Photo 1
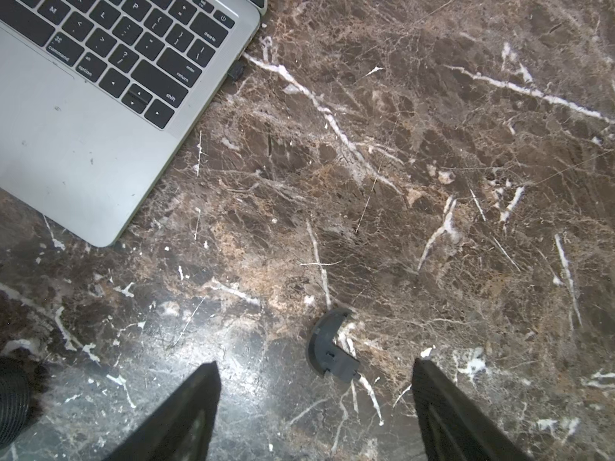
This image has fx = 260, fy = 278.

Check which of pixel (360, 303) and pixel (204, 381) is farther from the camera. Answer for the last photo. pixel (360, 303)
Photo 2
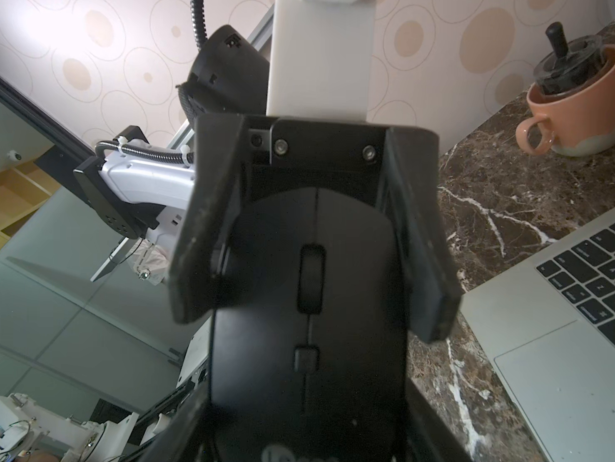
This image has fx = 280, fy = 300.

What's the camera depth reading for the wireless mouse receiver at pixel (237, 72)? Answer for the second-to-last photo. 8.1 inches
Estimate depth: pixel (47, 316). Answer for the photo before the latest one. 7.7 inches
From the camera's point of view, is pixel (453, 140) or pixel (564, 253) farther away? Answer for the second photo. pixel (453, 140)
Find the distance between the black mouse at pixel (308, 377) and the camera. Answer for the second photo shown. 3.0 inches
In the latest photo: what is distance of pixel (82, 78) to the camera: 24.0 inches
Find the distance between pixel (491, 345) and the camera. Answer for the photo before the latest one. 9.0 inches
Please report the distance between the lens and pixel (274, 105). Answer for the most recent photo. 4.9 inches
